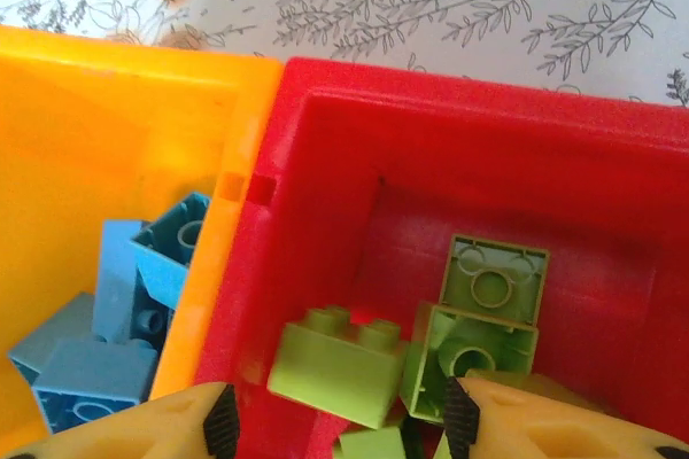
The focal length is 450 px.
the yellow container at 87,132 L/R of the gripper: Left.
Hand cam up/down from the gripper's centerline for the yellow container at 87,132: Up.
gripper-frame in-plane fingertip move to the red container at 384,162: Right by 16 mm and up by 29 mm.
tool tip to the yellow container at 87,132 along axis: 109 mm.
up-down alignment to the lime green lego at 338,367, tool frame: Down by 20 mm.
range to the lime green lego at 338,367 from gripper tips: 38 mm.
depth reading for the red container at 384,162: 149 mm.
